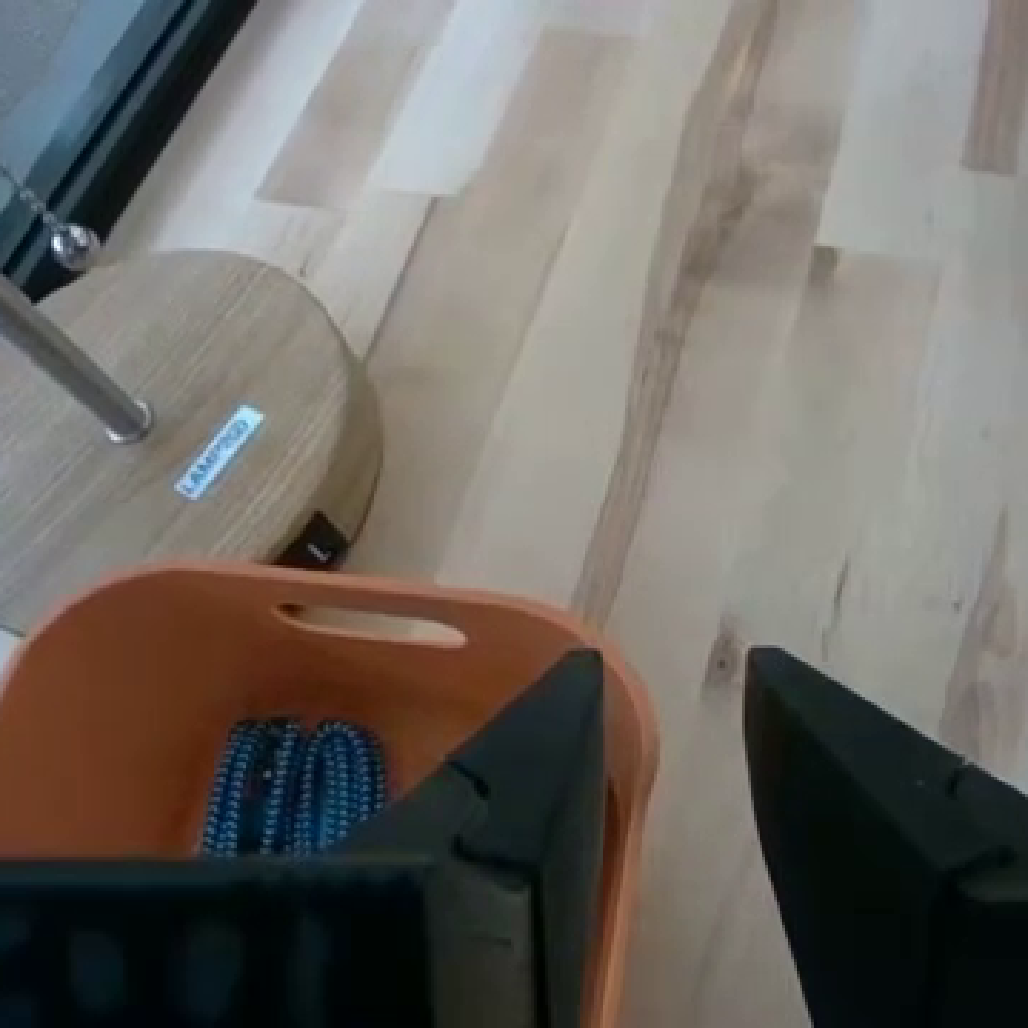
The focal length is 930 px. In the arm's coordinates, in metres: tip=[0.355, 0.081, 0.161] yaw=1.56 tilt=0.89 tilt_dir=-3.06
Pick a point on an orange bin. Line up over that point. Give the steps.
Orange bin: pixel (155, 726)
Where the gripper would land: (697, 895)
Error right in the image ≈ -0.138 m
Error up in the image ≈ 0.039 m
Image right, in the arm's axes = (cos(yaw), sin(yaw)) = (cos(1.56), sin(1.56)) = (0.011, 1.000)
Image up, in the arm's axes = (-sin(yaw), cos(yaw)) = (-1.000, 0.011)
Move = error right × image right + error up × image up = -0.138 × (0.011, 1.000) + 0.039 × (-1.000, 0.011) = (-0.041, -0.138) m
New position = tip + move = (0.355, 0.081) + (-0.041, -0.138) = (0.314, -0.057) m
Distance to move = √((-0.041)² + (-0.138)²) = 0.144 m
Lined up before moving (within 0.02 m)? 0.144 ≥ 0.02, so no
